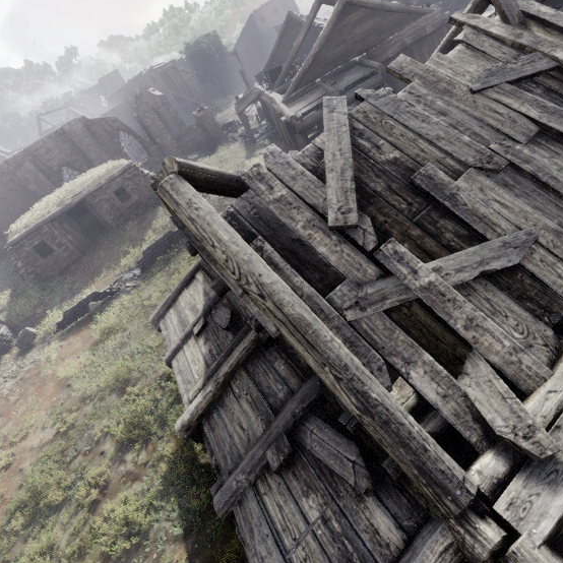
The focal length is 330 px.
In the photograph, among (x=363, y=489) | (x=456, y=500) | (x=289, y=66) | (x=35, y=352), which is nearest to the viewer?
(x=456, y=500)

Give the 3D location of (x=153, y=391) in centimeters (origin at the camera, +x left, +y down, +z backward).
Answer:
(435, 377, -1128)

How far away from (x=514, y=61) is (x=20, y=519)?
15666 mm

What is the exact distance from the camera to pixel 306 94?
54.5 ft

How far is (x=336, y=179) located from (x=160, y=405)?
9.85 metres

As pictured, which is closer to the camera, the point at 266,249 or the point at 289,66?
the point at 266,249

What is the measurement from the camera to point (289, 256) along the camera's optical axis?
14.2 feet

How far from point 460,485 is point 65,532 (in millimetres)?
10577

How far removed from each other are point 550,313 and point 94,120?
1238 inches

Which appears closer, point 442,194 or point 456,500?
point 456,500

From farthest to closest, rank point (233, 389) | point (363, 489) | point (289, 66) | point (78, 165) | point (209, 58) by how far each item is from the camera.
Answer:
point (209, 58) → point (78, 165) → point (289, 66) → point (233, 389) → point (363, 489)

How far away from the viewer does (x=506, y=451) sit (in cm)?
311

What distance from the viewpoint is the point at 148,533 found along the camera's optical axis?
26.3ft

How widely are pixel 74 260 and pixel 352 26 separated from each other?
65.6 feet

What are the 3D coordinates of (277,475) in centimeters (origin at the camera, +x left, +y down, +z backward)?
(4, 265, -446)

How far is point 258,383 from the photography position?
18.8 ft

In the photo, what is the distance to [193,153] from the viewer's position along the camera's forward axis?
2977 cm

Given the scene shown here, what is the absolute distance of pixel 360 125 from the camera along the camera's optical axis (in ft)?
16.4

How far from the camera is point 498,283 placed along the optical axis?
3.81 m

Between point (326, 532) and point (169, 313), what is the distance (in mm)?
7265

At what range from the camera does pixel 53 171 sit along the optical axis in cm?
2540

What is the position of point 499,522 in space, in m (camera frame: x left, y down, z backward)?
(-2.04, 2.25, -2.98)

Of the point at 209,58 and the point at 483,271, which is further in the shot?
the point at 209,58
